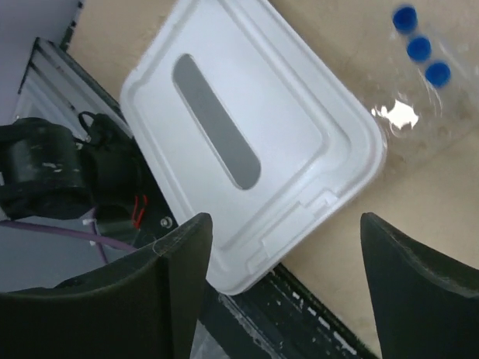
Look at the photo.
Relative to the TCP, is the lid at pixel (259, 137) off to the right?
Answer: no
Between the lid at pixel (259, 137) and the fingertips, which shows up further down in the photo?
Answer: In the photo, the fingertips appear further down.
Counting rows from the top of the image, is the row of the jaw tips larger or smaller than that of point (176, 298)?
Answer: The row number is smaller for the jaw tips.
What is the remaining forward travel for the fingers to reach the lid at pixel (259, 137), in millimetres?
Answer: Around 142 mm to go.
